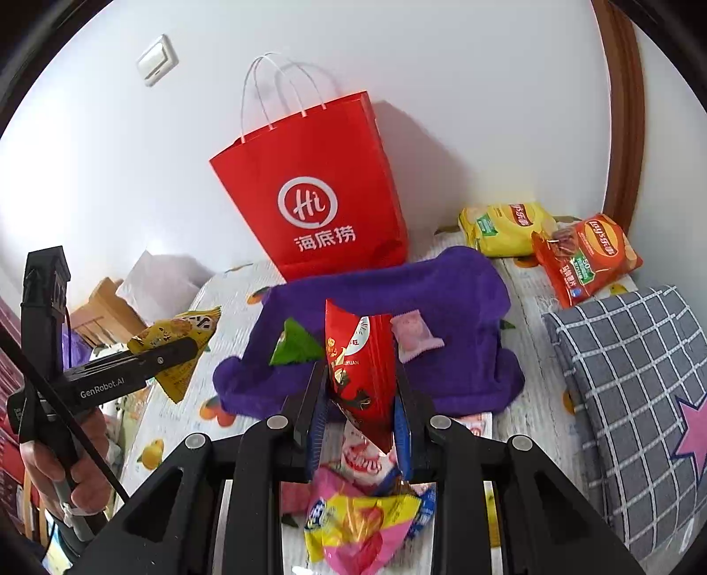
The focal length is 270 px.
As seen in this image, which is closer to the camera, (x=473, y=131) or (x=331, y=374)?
(x=331, y=374)

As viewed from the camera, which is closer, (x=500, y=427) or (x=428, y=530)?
(x=428, y=530)

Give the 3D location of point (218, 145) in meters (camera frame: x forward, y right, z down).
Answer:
(0.392, -0.257, -0.285)

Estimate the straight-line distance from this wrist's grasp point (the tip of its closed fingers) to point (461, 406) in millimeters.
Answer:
151

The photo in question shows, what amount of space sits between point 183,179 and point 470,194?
57.5 cm

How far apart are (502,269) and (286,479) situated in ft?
1.335

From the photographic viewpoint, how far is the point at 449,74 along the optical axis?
0.938 ft

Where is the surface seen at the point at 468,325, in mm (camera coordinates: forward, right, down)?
(312, 134, 30)

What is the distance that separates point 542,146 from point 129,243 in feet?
3.381

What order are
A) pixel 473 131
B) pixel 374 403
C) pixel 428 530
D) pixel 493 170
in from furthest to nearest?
pixel 493 170, pixel 473 131, pixel 428 530, pixel 374 403

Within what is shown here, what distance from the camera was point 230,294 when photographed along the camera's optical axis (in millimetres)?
544

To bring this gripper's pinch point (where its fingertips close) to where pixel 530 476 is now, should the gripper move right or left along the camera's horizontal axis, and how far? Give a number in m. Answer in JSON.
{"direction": "right", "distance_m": 0.042}

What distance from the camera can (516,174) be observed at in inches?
15.46

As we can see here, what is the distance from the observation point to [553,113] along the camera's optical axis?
28.8 centimetres

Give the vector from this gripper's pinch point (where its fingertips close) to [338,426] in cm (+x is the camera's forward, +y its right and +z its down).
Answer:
(15.4, -2.4, 10.5)

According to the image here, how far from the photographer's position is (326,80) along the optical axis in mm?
310

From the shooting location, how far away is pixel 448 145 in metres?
0.378

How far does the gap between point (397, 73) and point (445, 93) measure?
0.080 m

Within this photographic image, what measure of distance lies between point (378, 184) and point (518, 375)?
0.281 m

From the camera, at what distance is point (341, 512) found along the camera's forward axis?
171 mm

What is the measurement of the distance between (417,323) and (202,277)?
602mm

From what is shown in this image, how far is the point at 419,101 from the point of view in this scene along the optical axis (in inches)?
12.89

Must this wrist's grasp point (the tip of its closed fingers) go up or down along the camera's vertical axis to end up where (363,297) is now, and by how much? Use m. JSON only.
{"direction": "up", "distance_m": 0.041}

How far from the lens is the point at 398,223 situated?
0.386m

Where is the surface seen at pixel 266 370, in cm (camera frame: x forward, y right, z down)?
(35.8, -13.0, 9.8)

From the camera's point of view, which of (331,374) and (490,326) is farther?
(490,326)

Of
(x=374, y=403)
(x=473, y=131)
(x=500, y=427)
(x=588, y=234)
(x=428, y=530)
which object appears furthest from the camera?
(x=473, y=131)
